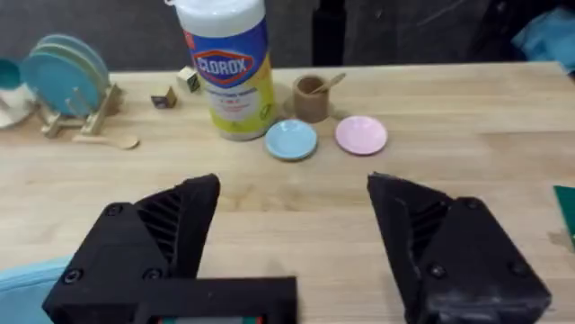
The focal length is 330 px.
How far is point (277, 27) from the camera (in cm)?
239.6
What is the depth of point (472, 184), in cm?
46.5
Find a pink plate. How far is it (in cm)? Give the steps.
Location: (360, 130)
Edges: (335, 135), (386, 135)
Apparent size = 386 - 335 = 51 px
Real size ≈ 7.9 cm
Distance = focal length · real size / apparent size = 330 · 7.9 / 51 = 51.1 cm
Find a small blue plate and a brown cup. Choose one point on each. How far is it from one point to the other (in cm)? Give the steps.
Small blue plate: pixel (290, 136), depth ≈ 51.7 cm
Brown cup: pixel (310, 103), depth ≈ 51.7 cm
Gap across the image ≈ 6.0 cm
Depth gap = 51.7 - 51.7 = 0.0 cm
Straight-line distance = √(gap across the image² + depth gap²) = √(6.0² + 0.0²) = 6.0 cm
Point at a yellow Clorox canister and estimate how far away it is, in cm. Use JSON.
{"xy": [222, 22], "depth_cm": 37.3}
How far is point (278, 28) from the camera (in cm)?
238.6
